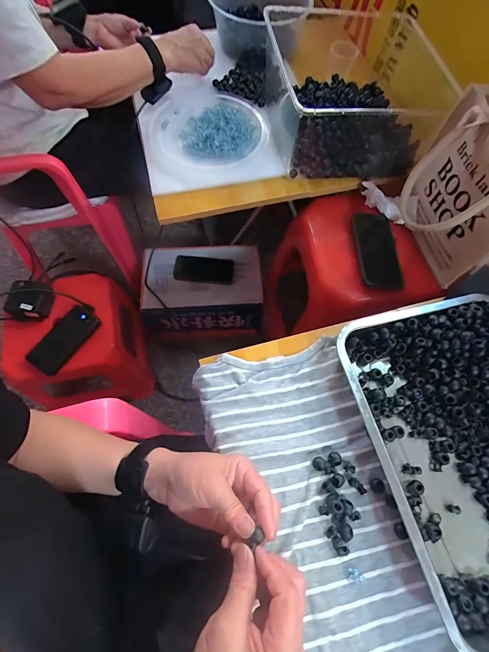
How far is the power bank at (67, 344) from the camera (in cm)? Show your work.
Edges: (92, 308), (36, 368)
Actual span ~ 18.0 cm
Span in the image = sqrt((92 - 36)**2 + (368 - 308)**2) = 82 px
Focal length ~ 310 px
Depth = focal length * actual span / span in the image = 310 * 18.0 / 82 = 68.0 cm
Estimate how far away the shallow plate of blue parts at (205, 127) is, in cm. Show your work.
Edges: (154, 122), (264, 123)
Actual span ~ 22.9 cm
Span in the image = sqrt((264 - 154)**2 + (123 - 122)**2) = 110 px
Depth = focal length * actual span / span in the image = 310 * 22.9 / 110 = 64.5 cm
